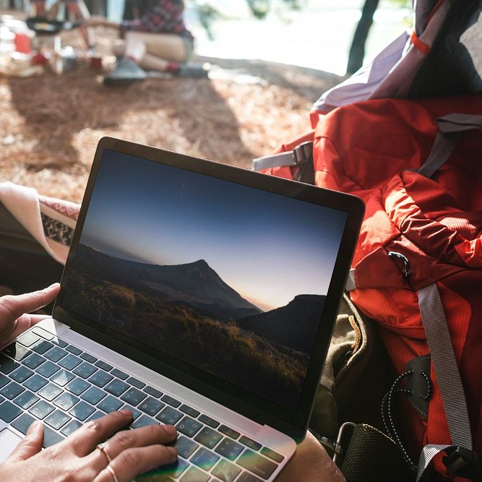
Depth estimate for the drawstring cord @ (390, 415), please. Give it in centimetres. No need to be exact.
69 cm
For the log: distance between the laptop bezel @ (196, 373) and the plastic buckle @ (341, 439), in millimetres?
180 mm
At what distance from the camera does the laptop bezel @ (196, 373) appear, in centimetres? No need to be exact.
61 cm
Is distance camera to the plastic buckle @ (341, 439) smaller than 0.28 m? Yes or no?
no
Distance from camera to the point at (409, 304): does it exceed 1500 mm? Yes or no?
no
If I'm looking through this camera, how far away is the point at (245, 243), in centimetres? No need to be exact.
61 cm
